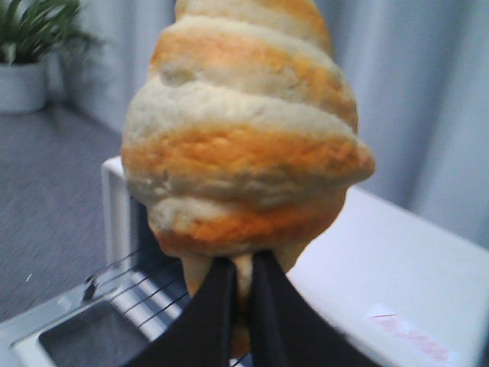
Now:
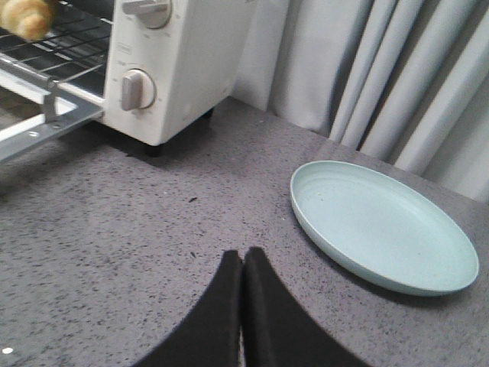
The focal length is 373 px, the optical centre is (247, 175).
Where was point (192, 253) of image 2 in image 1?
out of view
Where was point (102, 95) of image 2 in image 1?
out of view
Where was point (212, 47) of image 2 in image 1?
out of view
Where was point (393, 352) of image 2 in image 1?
out of view
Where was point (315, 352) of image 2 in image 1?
on the gripper
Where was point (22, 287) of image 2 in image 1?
out of view
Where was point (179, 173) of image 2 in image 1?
out of view
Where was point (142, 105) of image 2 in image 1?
out of view
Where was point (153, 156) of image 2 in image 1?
out of view
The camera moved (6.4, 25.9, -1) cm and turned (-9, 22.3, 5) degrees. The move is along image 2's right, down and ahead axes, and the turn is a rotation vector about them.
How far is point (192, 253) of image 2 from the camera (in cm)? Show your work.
In image 1: out of view, so can't triangulate
Depth ≈ 30.9 cm
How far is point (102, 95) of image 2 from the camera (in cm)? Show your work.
In image 1: out of view, so can't triangulate
Depth ≈ 39.9 cm
